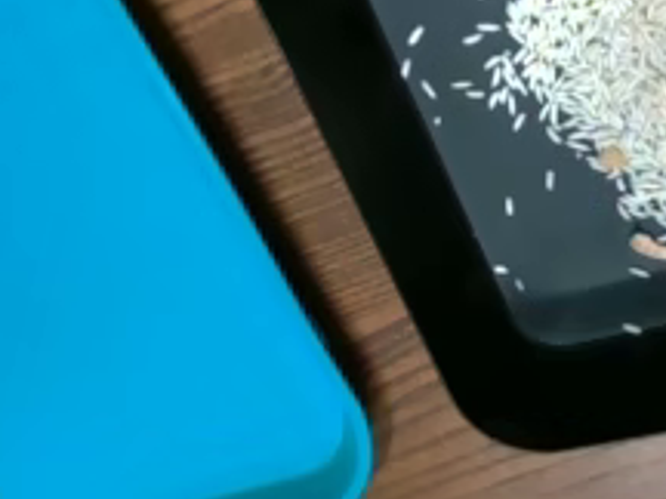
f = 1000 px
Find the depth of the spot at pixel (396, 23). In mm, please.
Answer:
Roughly 287 millimetres.
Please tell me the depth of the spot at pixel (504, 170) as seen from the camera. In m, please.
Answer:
Estimated at 0.30 metres.
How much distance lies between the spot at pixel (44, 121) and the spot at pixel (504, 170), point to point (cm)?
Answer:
My estimate is 16 centimetres.
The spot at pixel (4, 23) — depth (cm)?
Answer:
Maybe 34 centimetres.
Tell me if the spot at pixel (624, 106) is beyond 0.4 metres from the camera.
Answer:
No
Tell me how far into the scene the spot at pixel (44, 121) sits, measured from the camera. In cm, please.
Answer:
Roughly 35 centimetres.
